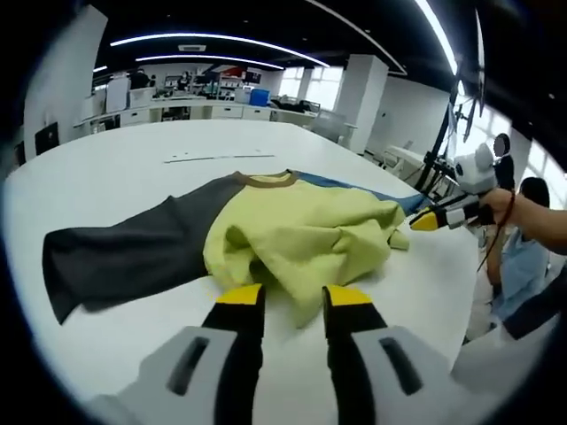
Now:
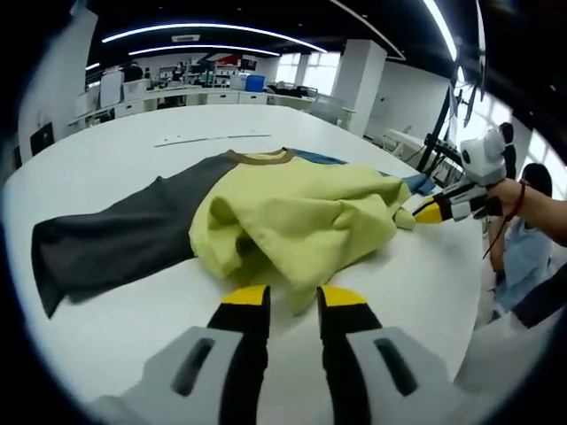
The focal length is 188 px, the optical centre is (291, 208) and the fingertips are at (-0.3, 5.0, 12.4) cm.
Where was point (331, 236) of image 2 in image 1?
[331, 259]
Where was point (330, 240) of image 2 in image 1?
[330, 263]
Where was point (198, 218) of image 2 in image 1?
[210, 239]
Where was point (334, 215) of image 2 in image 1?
[333, 241]
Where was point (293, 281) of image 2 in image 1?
[297, 299]
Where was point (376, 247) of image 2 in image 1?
[372, 268]
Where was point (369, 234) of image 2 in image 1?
[365, 257]
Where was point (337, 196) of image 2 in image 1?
[337, 223]
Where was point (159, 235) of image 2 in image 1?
[173, 254]
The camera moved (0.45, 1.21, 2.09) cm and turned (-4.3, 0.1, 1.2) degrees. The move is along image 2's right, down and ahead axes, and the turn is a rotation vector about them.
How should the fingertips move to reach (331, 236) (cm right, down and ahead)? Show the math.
In image 1: (331, 259)
Lens distortion: small
Corrected for the turn = (331, 259) rotated by (4.3, -0.1, -1.2) degrees = (331, 243)
Parallax in y = 243 - 236 = 7 px, too small to triangulate
Estimated depth ≈ 15.7 cm
Right of the camera = (x - centre x) * depth / focal length = (331 - 291) * 15.7 / 188 = 3.3 cm
Down from the camera = (y - centre y) * depth / focal length = (236 - 208) * 15.7 / 188 = 2.3 cm
From the fingertips = (right, down, depth) - fingertips = (3.3, 2.3, 15.7) - (-0.3, 5.0, 12.4) = (3.6, -2.7, 3.3) cm
Between the fingers? no
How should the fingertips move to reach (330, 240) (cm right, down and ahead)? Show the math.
In image 1: (330, 263)
Lens distortion: small
Corrected for the turn = (330, 263) rotated by (4.3, -0.1, -1.2) degrees = (330, 247)
Parallax in y = 247 - 240 = 7 px, too small to triangulate
Estimated depth ≈ 15.4 cm
Right of the camera = (x - centre x) * depth / focal length = (330 - 291) * 15.4 / 188 = 3.2 cm
Down from the camera = (y - centre y) * depth / focal length = (240 - 208) * 15.4 / 188 = 2.6 cm
From the fingertips = (right, down, depth) - fingertips = (3.2, 2.6, 15.4) - (-0.3, 5.0, 12.4) = (3.5, -2.4, 3.0) cm
Between the fingers? no
